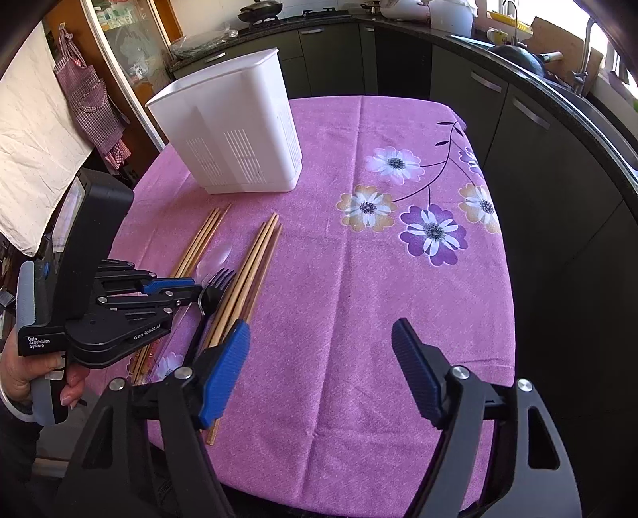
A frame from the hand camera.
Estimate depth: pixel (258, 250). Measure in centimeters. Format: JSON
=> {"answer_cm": 24.1}
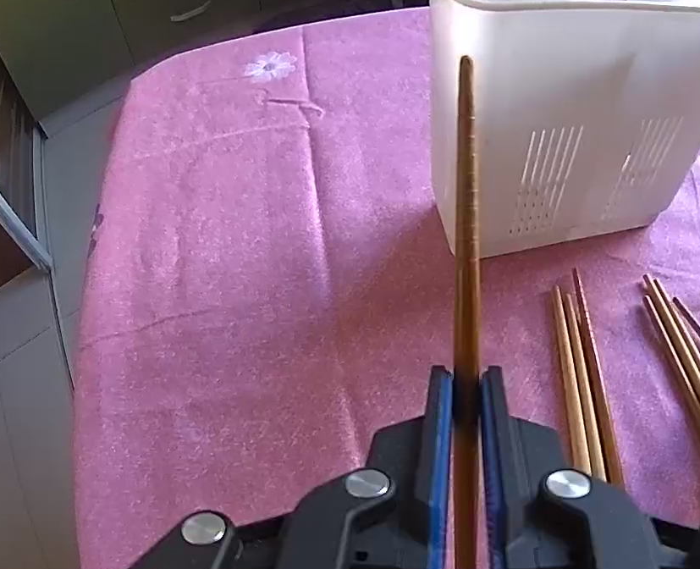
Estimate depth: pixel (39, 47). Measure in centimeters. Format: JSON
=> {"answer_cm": 130.1}
